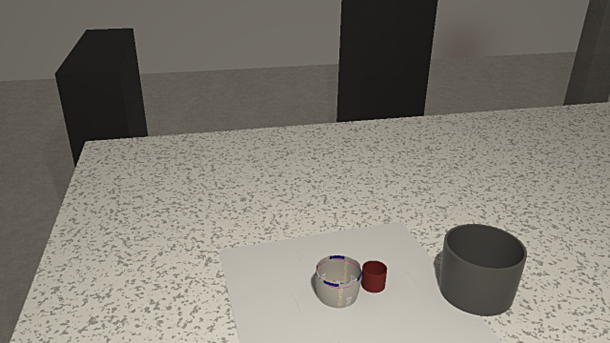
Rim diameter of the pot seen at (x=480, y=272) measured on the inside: 10.5 cm
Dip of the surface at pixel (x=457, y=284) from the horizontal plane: 88 degrees
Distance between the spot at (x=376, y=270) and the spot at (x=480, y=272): 15.9 cm
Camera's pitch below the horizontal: 27 degrees
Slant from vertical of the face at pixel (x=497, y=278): 1 degree
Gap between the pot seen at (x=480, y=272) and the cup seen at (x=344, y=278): 11.8 cm
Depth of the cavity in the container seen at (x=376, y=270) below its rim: 2.5 cm
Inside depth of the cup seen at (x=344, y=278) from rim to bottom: 4.4 cm
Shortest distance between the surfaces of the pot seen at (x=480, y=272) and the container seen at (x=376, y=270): 7.8 cm
